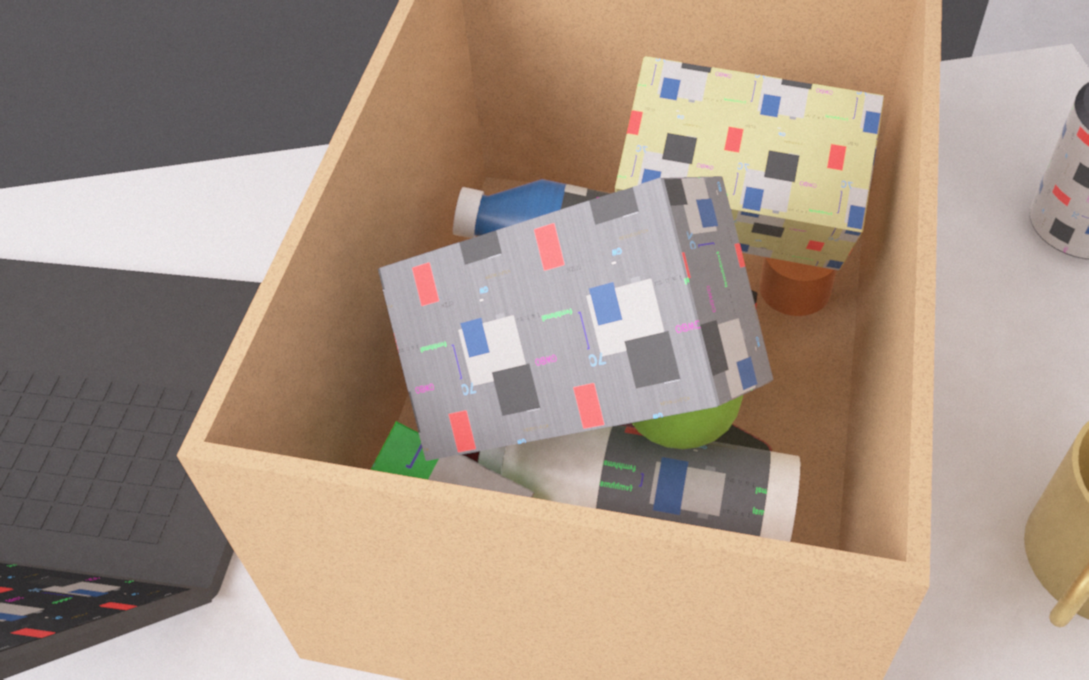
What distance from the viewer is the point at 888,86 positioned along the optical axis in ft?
2.335

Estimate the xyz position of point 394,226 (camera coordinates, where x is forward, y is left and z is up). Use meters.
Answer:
(0.664, 0.089, 0.068)

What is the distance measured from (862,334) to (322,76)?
1.915 feet

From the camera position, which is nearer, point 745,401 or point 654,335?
point 654,335

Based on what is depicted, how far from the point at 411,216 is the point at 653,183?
0.875ft

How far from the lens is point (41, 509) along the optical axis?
69.0 cm

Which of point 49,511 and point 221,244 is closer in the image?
point 49,511

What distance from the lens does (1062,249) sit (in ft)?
2.555

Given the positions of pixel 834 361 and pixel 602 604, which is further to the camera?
pixel 834 361

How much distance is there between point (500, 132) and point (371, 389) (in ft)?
0.815

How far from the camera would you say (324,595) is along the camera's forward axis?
54.9 centimetres

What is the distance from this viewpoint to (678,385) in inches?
18.34

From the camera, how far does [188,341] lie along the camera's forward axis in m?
0.766

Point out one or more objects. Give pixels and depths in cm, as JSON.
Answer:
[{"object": "bottle", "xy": [658, 479], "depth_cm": 57.4}]

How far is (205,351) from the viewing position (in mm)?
760

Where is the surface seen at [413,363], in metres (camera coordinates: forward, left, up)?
(0.540, 0.063, -0.011)

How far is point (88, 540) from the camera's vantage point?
676mm

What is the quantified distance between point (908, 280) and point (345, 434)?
314mm
